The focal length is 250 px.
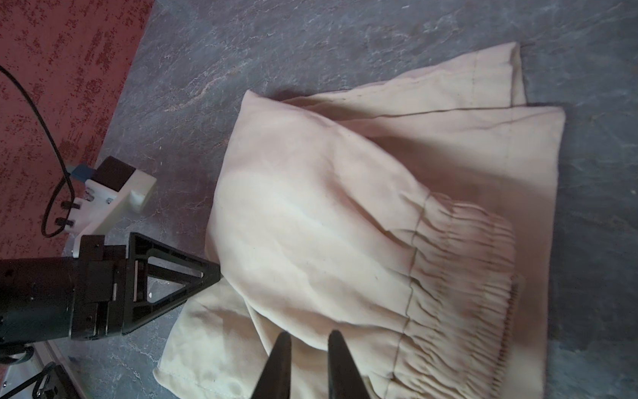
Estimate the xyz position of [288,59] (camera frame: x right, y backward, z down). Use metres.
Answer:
(-0.037, -0.303, -0.156)

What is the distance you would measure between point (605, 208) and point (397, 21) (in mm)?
204

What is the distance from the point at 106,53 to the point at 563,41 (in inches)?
30.37

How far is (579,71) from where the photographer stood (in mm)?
171

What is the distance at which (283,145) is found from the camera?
201 mm

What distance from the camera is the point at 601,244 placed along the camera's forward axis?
14.8 cm

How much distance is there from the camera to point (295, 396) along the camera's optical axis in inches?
6.73

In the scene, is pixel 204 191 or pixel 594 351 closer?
pixel 594 351

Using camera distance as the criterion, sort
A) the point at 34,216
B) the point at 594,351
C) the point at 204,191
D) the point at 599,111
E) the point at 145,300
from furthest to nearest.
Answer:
1. the point at 34,216
2. the point at 204,191
3. the point at 145,300
4. the point at 599,111
5. the point at 594,351

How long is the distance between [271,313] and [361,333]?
0.223 feet

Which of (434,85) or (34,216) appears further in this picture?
(34,216)

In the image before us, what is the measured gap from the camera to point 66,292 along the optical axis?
0.548 ft

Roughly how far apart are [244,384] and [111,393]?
0.27 metres

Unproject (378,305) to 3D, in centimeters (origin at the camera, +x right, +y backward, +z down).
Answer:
(3.6, -15.8, 6.1)

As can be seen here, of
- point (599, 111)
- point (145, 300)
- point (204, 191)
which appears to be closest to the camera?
point (599, 111)

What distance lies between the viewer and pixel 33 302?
158 millimetres

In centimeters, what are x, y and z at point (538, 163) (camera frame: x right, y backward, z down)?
(13.6, -16.6, -2.1)

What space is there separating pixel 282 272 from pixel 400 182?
103mm

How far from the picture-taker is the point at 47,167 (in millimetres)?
492

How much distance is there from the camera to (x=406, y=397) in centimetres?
13.8

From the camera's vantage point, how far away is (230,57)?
36.3cm

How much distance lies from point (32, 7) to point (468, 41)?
2.391 feet

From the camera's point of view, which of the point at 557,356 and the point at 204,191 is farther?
the point at 204,191
